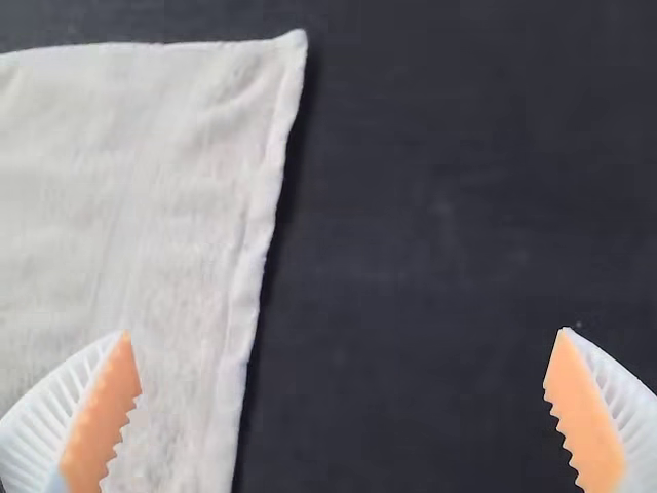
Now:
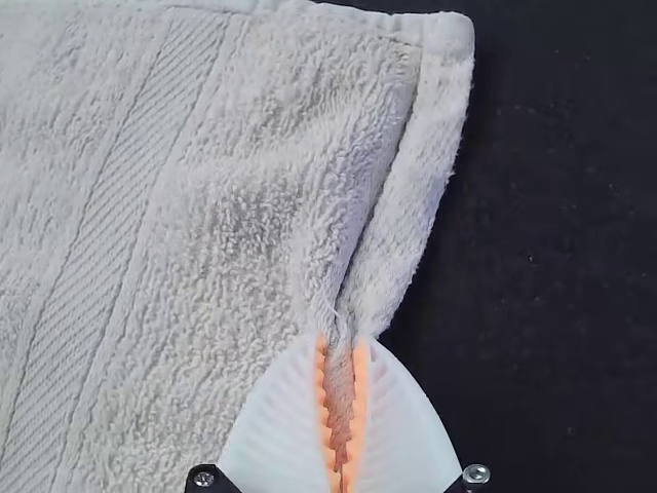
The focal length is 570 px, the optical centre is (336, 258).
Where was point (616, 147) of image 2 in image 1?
[381, 85]
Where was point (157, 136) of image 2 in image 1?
[171, 112]
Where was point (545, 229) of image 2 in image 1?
[344, 121]
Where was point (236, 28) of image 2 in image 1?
[202, 63]
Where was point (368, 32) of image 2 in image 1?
[262, 57]
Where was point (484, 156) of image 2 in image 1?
[315, 99]
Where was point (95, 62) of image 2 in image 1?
[133, 84]
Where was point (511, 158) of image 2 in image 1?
[328, 98]
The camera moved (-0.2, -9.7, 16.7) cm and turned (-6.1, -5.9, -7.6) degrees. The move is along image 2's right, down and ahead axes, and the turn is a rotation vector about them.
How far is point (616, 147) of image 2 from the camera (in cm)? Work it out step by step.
Same point in image 1: (381, 85)
Lens distortion: too large to triangulate
Estimated depth ≈ 13.3 cm
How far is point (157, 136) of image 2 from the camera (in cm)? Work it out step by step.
Same point in image 1: (171, 112)
Lens distortion: too large to triangulate
Estimated depth ≈ 14.4 cm
